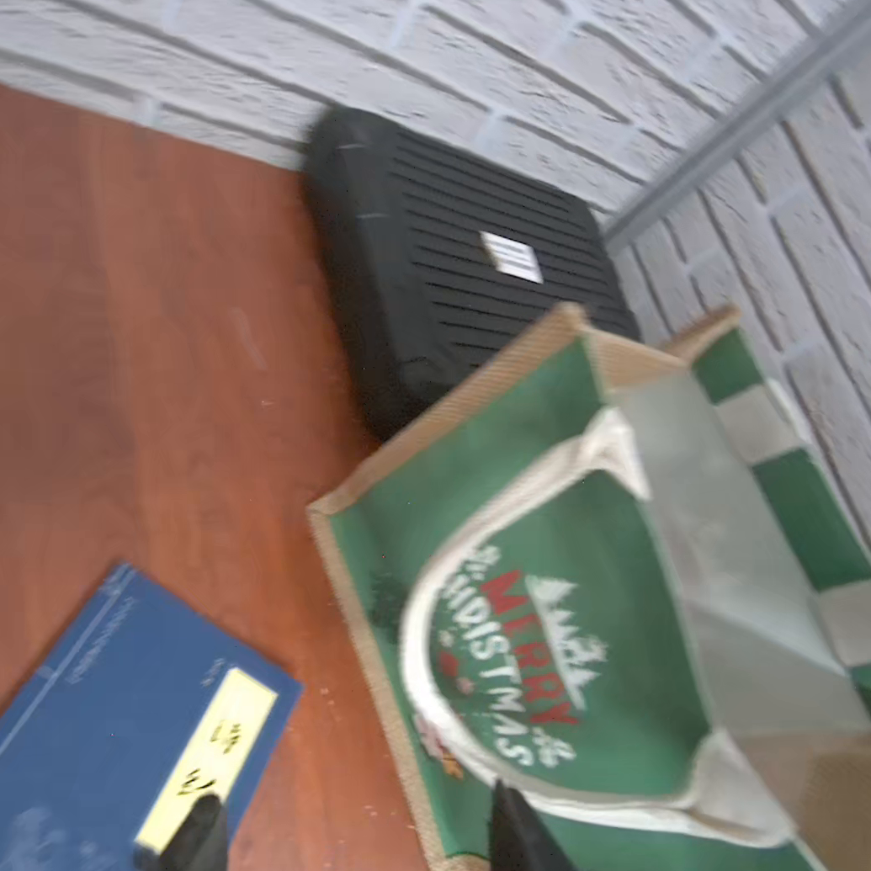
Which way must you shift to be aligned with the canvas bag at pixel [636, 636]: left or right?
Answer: Right
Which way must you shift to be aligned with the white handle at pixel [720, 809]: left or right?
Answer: Right
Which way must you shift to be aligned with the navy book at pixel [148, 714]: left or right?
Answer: Left
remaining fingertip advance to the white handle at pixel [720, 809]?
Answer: Around 76 millimetres
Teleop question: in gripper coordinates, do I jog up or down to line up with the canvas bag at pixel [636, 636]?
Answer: Down
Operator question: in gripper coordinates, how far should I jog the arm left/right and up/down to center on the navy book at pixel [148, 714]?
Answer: 118 millimetres left / 158 millimetres down
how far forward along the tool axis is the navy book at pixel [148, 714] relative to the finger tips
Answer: Around 161 millimetres
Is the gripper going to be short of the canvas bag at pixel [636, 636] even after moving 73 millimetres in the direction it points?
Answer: Yes
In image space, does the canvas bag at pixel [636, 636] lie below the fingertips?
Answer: No
